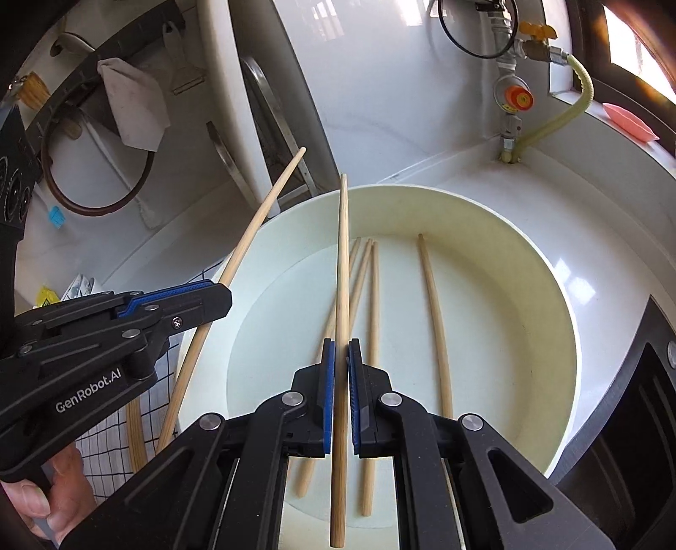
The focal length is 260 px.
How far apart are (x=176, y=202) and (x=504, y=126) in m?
0.567

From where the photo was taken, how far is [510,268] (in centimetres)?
17.4

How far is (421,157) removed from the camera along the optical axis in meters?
0.290

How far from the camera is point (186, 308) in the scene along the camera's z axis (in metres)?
0.103

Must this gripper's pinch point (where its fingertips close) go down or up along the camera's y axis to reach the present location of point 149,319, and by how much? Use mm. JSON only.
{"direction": "up", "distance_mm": 25}

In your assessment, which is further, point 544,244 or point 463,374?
point 544,244

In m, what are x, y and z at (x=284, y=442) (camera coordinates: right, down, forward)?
(-0.016, 0.044, 0.063)

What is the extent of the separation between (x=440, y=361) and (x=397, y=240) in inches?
4.99

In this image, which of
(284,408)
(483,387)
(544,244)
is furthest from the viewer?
(544,244)

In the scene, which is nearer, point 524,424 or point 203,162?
point 524,424

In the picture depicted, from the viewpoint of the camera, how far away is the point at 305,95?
191mm

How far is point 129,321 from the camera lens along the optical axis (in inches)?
2.72

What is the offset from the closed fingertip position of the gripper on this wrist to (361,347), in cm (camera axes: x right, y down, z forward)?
(1.7, 0.9, 7.1)

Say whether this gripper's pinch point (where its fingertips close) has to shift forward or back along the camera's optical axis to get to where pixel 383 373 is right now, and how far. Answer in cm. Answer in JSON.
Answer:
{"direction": "back", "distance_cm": 3.2}

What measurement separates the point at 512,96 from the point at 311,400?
36.3 centimetres

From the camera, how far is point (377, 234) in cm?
25.6

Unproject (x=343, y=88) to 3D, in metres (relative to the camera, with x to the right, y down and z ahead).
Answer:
(0.004, -0.189, 0.193)

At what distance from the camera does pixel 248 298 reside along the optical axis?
9.80 inches

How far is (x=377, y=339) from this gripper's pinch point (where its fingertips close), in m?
0.073

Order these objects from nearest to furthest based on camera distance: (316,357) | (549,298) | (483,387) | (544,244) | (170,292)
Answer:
1. (170,292)
2. (549,298)
3. (483,387)
4. (316,357)
5. (544,244)

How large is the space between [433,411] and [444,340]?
0.174 ft

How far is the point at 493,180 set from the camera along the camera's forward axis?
11.91 inches

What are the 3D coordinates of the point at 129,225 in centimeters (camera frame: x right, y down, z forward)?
(-41.9, -12.5, 38.3)

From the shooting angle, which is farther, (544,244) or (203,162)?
(203,162)

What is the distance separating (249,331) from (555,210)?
1.320 feet

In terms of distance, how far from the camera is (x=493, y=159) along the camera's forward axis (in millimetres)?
326

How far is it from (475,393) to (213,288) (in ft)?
0.589
